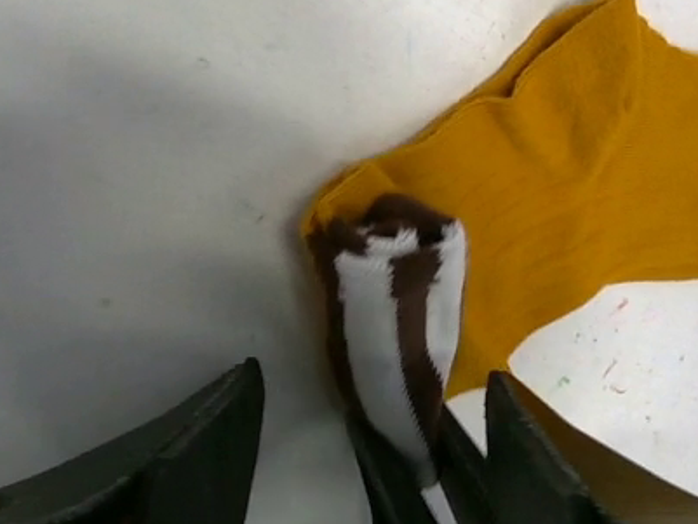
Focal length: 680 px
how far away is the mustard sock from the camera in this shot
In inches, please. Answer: 8.3
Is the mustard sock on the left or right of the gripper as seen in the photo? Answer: right
